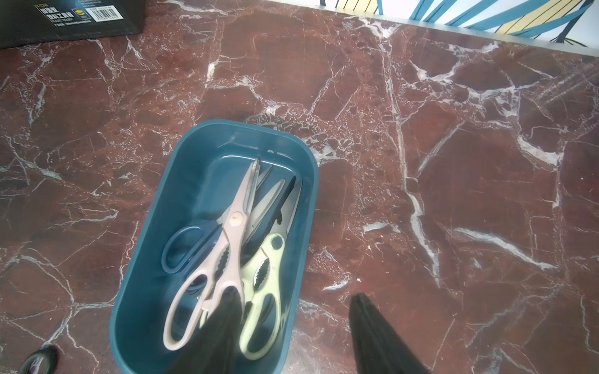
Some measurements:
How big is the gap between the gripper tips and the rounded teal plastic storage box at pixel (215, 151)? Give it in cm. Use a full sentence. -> The gap from the gripper tips to the rounded teal plastic storage box at pixel (215, 151) is around 23.6 cm.
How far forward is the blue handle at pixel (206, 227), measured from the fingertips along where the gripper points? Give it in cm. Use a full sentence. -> Along the gripper's pointing direction, the blue handle at pixel (206, 227) lies ahead of the fingertips by 14.1 cm.
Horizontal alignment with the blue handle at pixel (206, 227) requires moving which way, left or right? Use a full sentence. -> With respect to the fingers, the blue handle at pixel (206, 227) is located on the left.
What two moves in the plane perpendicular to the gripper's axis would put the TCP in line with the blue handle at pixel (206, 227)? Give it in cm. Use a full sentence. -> The sideways and vertical offset from the gripper's axis to the blue handle at pixel (206, 227) is 10.7 cm to the left and 6.8 cm down.
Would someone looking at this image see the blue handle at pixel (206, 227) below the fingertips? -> No.
